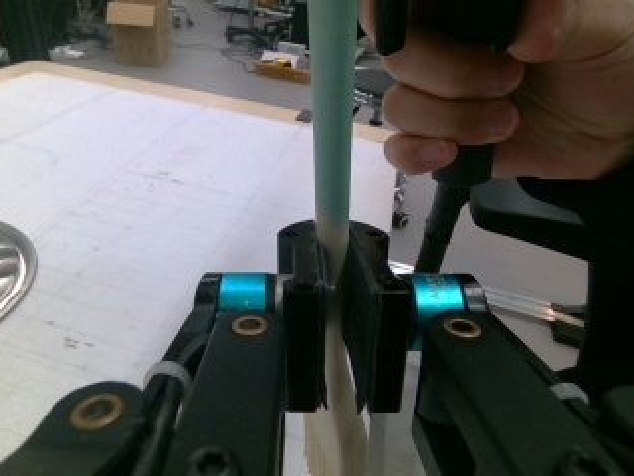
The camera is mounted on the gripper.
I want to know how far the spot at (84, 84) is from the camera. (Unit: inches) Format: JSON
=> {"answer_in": 21.3}
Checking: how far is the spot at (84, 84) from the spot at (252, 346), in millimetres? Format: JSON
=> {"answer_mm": 601}
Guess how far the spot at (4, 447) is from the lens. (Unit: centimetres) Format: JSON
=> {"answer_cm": 17.4}
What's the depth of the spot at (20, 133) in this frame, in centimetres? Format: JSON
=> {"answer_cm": 40.6}
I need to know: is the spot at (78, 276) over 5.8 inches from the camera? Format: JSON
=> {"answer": true}
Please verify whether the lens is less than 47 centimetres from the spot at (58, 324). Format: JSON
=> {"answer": true}
